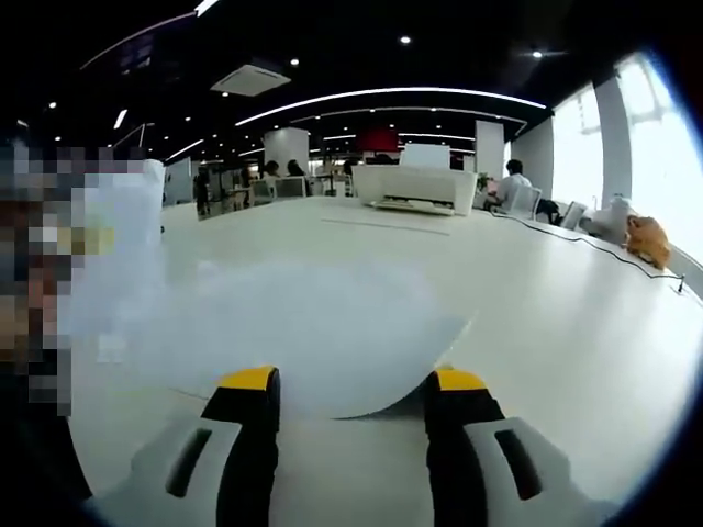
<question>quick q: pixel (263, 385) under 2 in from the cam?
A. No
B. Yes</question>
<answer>A.</answer>
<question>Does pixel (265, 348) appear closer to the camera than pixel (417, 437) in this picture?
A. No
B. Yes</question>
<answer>A.</answer>
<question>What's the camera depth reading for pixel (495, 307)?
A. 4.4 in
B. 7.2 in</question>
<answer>B.</answer>
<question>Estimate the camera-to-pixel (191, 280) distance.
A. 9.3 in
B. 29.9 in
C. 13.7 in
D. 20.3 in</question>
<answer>A.</answer>
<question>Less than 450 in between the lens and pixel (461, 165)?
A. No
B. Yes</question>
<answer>B.</answer>
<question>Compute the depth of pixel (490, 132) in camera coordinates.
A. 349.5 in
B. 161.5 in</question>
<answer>B.</answer>
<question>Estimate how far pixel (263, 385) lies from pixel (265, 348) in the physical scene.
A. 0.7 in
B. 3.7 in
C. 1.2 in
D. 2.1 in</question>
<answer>D.</answer>
